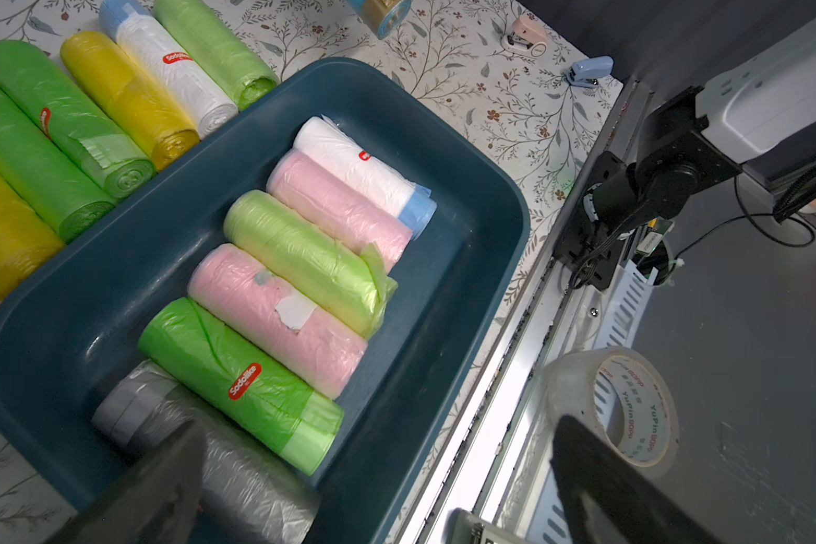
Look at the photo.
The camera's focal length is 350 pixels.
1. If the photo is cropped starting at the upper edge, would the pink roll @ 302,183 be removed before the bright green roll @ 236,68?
no
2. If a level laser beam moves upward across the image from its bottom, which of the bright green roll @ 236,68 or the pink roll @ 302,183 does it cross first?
the pink roll
